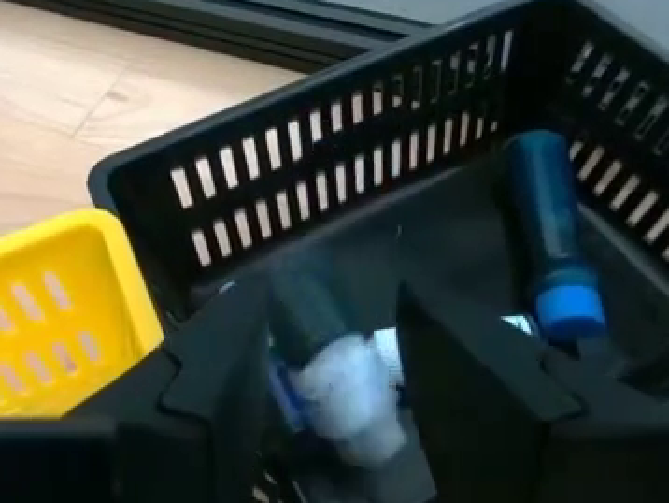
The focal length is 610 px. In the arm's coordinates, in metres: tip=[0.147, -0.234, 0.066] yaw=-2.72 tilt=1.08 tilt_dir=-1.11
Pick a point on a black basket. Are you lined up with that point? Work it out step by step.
Black basket: pixel (456, 150)
Where the gripper would land if lowered vertically: (330, 385)
Gap right in the image ≈ 0.048 m
Gap up in the image ≈ 0.088 m
Image right, in the arm's axes = (cos(yaw), sin(yaw)) = (cos(-2.72), sin(-2.72)) = (-0.912, -0.409)
Image up, in the arm's axes = (-sin(yaw), cos(yaw)) = (0.409, -0.912)
Move = gap right · image right + gap up · image up = 0.048 · (-0.912, -0.409) + 0.088 · (0.409, -0.912) = (-0.008, -0.100) m
Goal = tip + move = (0.147, -0.234) + (-0.008, -0.100) = (0.139, -0.334) m
Length of the move = √((-0.008)² + (-0.100)²) = 0.100 m
Lined up (within 0.02 m)? 0.100 ≥ 0.02, so no
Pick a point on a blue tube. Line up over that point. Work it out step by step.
Blue tube: pixel (546, 234)
Where the gripper would land if lowered vertically: (330, 385)
Gap right in the image ≈ 0.066 m
Gap up in the image ≈ 0.048 m
Image right, in the arm's axes = (cos(yaw), sin(yaw)) = (cos(-2.72), sin(-2.72)) = (-0.912, -0.409)
Image up, in the arm's axes = (-sin(yaw), cos(yaw)) = (0.409, -0.912)
Move = gap right · image right + gap up · image up = 0.066 · (-0.912, -0.409) + 0.048 · (0.409, -0.912) = (-0.041, -0.071) m
Goal = tip + move = (0.147, -0.234) + (-0.041, -0.071) = (0.106, -0.305) m
Length of the move = √((-0.041)² + (-0.071)²) = 0.082 m
Already lined up (within 0.02 m)? 0.082 ≥ 0.02, so no
